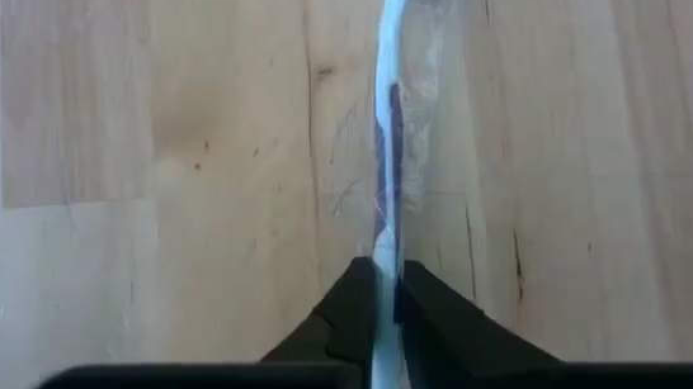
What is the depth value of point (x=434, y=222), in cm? 10.1 centimeters.
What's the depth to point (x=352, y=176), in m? 0.102 meters.
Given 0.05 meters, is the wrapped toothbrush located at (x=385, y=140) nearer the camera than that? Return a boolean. False
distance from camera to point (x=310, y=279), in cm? 9.9 centimeters.
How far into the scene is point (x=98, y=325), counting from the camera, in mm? 99 millimeters.
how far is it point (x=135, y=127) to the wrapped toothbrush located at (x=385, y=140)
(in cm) 6.3 centimeters.
